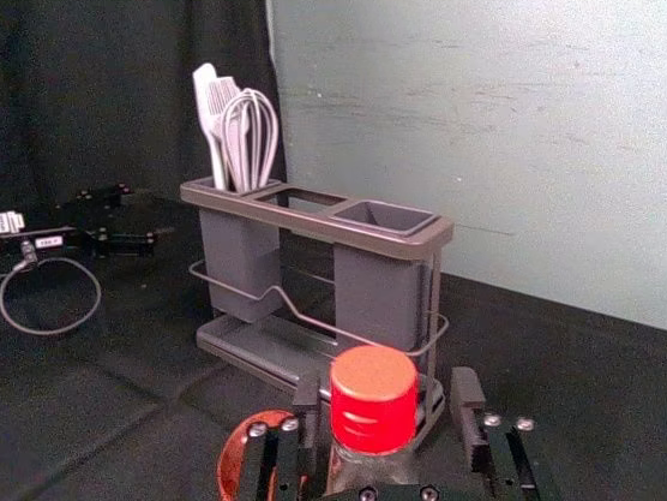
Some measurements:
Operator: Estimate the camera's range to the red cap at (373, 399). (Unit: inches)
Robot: 5.7 in
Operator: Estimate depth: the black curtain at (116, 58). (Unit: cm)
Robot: 84.9 cm
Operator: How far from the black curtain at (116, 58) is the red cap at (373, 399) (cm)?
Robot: 89.4 cm
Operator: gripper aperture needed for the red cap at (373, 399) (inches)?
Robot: 1.2 in
